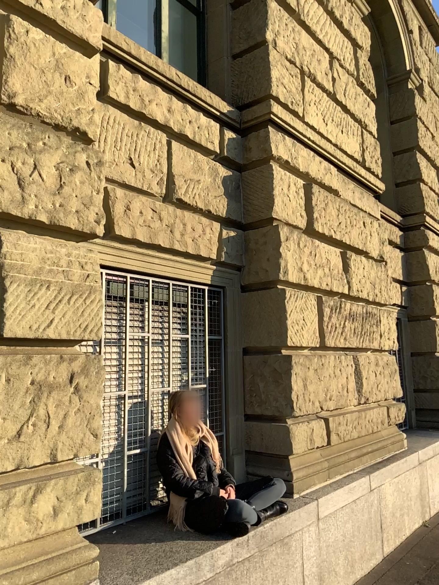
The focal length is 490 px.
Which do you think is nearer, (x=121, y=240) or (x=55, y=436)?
(x=55, y=436)

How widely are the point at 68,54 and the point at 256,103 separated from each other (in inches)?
78.3

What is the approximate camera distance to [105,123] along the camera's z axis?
9.25ft

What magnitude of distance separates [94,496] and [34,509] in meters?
0.26

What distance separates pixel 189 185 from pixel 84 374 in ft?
5.92

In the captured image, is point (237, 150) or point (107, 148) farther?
point (237, 150)

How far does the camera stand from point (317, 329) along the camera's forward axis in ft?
13.0

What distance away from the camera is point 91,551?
6.90 ft

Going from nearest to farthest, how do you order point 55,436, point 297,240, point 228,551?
1. point 55,436
2. point 228,551
3. point 297,240

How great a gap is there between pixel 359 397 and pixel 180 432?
6.71ft

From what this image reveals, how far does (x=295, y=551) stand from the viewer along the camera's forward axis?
2975mm

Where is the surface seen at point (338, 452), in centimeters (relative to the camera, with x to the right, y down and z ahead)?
(98, 136, 397)

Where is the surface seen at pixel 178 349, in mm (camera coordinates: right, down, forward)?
(-293, 463, 3543)

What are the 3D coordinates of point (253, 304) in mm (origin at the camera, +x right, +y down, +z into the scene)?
(279, 140, 3840)

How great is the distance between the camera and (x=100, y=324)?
239 centimetres

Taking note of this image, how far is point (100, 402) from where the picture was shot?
219 cm

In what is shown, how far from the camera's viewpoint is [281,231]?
3752mm

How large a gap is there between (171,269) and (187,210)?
0.45 meters

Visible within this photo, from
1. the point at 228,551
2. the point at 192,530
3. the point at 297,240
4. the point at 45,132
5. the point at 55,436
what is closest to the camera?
the point at 55,436

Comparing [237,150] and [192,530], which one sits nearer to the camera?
[192,530]

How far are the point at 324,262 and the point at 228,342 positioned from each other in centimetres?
113

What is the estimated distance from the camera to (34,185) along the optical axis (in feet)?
6.85

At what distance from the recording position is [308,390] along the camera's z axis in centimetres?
373
